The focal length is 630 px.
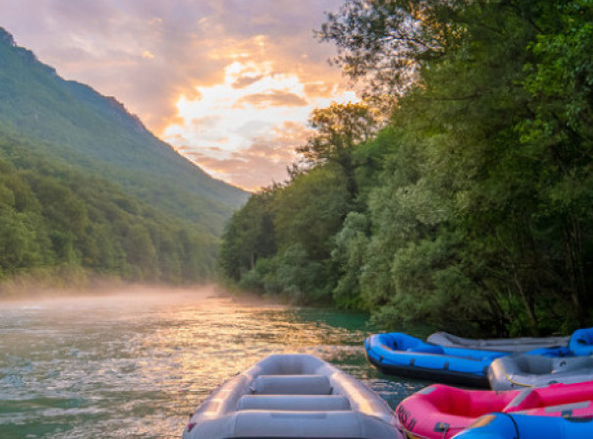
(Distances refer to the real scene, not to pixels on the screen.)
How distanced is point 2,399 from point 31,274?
48.4 meters

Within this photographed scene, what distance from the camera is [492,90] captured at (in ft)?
42.9

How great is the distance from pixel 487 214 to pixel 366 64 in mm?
4700

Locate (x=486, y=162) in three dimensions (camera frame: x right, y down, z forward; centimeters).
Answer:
(421, -126, 1455)

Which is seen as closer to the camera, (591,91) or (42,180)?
(591,91)

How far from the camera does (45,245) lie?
202 feet

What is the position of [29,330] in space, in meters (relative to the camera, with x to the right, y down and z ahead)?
(-8.74, 3.64, 19.71)

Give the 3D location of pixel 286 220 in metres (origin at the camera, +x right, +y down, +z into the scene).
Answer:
(-0.77, 0.09, 43.25)

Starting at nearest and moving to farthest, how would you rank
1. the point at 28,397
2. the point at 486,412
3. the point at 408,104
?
1. the point at 486,412
2. the point at 28,397
3. the point at 408,104

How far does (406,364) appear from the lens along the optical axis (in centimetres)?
1113

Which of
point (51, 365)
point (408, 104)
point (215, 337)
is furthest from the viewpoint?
point (215, 337)

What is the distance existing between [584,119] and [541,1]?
7.91 feet

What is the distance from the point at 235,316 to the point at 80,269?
144 feet

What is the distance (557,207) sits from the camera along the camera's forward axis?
42.6ft

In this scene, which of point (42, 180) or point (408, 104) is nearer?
point (408, 104)

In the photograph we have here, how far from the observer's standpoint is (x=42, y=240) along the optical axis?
6133 cm

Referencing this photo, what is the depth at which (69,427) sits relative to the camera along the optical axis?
290 inches

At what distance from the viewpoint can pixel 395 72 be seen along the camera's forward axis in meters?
15.9

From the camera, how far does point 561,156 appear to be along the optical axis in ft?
43.3

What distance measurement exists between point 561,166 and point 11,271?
1865 inches

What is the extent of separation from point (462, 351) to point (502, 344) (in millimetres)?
1444

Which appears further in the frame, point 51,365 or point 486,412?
point 51,365

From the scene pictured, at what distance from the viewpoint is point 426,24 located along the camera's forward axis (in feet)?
49.2
